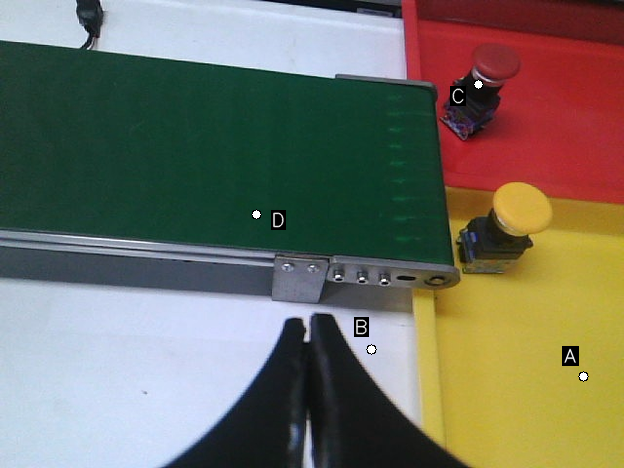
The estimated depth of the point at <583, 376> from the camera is 33 cm.
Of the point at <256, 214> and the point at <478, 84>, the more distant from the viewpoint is the point at <478, 84>.
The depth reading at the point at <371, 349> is 33 cm.
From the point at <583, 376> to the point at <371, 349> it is 15 cm.
